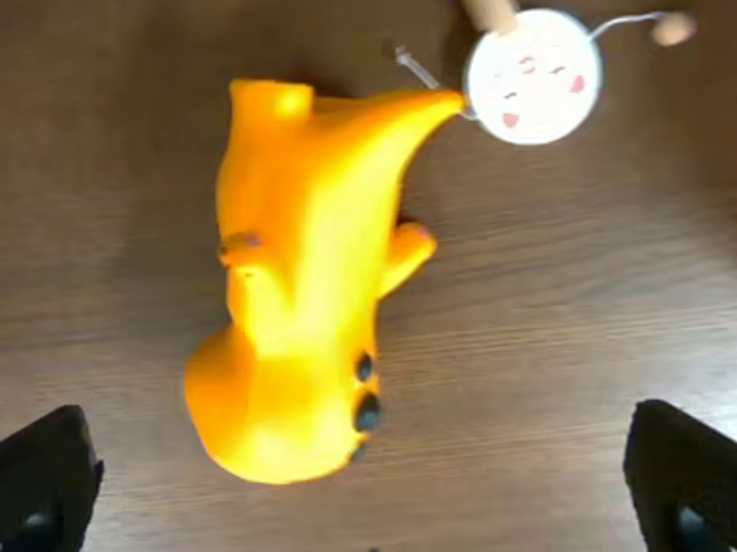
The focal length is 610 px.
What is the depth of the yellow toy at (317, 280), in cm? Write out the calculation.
True size ≈ 12.4 cm
Edge pixels: (286, 482), (346, 100)
Size in pixels = √((346 - 286)² + (482 - 100)²) = 387 px
Distance from the camera = focal length · true size / size in pixels = 610 · 12.4 / 387 = 19.5 cm
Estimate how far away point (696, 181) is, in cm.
24.8
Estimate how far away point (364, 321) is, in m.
0.199
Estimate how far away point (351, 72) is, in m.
0.235
